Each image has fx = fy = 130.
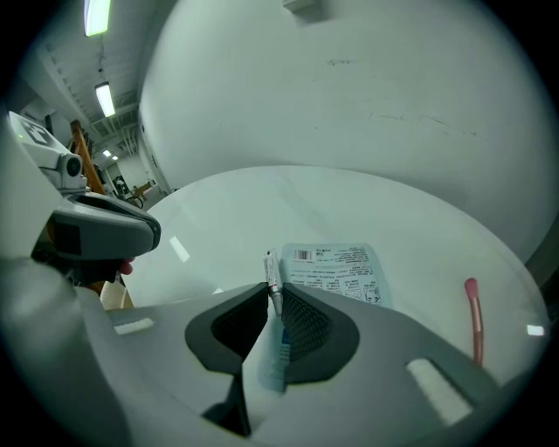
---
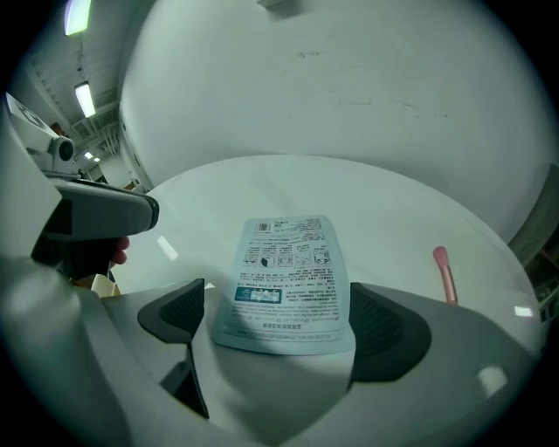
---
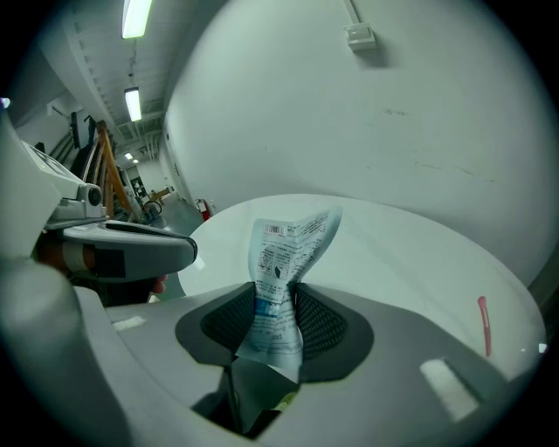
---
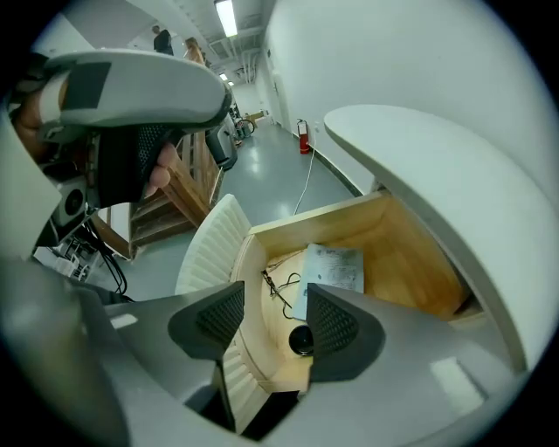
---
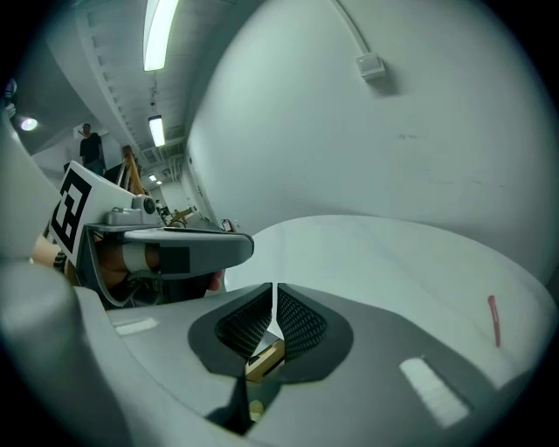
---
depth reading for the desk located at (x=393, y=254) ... 28.5 cm
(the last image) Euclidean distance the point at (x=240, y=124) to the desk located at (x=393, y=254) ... 118.2 cm
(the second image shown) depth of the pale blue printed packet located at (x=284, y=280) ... 11.2 cm
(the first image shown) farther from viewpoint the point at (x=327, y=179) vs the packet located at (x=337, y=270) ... the point at (x=327, y=179)
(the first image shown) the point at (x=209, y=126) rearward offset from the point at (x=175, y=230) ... 35.6 cm
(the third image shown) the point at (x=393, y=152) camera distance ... 30.4 cm
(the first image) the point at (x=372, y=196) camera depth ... 23.6 cm
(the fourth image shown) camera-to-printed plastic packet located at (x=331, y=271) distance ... 22.9 cm
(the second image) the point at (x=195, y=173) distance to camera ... 45.1 cm
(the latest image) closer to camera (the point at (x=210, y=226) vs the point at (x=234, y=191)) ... the point at (x=234, y=191)
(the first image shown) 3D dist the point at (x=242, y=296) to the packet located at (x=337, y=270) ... 10.3 cm
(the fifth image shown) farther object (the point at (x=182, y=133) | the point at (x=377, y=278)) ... the point at (x=182, y=133)
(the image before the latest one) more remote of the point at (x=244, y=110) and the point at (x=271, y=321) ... the point at (x=244, y=110)
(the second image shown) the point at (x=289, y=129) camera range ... 37.2 cm
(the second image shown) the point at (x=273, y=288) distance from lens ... 10.8 cm
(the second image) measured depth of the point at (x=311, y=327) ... 8.0 cm
